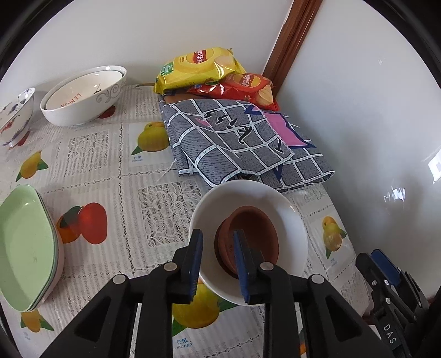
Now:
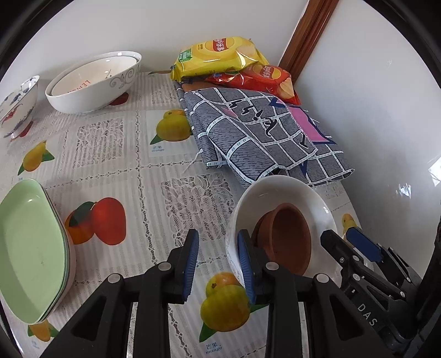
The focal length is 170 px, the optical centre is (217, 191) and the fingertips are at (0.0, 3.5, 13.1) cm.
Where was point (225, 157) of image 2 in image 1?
[194, 165]
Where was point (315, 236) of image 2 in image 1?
[283, 237]
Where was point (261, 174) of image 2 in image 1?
[223, 179]
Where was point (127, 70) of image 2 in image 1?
[112, 85]
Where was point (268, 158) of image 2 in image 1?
[232, 164]
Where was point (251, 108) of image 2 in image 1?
[225, 117]
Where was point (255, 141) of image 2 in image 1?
[222, 149]
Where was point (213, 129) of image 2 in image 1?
[184, 140]
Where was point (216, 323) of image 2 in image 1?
[186, 319]
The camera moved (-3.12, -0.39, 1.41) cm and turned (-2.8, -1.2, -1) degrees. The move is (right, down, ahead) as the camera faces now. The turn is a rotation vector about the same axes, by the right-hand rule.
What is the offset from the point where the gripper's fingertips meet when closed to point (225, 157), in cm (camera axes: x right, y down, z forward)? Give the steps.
Same point in image 1: (194, 165)
Lens distortion: small
Without the rotation = (194, 165) rotated by (2.8, 1.2, 1) degrees = (198, 156)
Parallax in x = 198 - 225 = -27 px
Pixels from centre = 198 - 217 = -19 px
Depth = (focal length · move right - pixels from centre · move ahead) / parallax = (170 · (-3.12) - (-19) · 1.41) / (-27) = (-530.4 - (-26.79)) / (-27) = -503.61 / (-27) = 18.7 cm
Right of the camera = (x - centre x) · depth / focal length = (225 - 217) · 18.7 / 170 = 0.9 cm
Down from the camera = (y - centre y) · depth / focal length = (157 - 191) · 18.7 / 170 = -3.7 cm
From the fingertips = (right, down, depth) - fingertips = (0.9, -3.7, 18.7) - (0.0, 3.5, 13.1) = (0.9, -7.2, 5.6) cm
Between the fingers? no
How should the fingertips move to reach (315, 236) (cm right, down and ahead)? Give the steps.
Same point in image 1: (283, 237)
Lens distortion: too large to triangulate
Estimated depth ≈ 16.0 cm
Right of the camera ≈ 10.7 cm
Down from the camera ≈ 5.0 cm
From the fingertips = (right, down, depth) - fingertips = (10.7, 5.0, 16.0) - (0.0, 3.5, 13.1) = (10.7, 1.5, 2.9) cm
Between the fingers? no
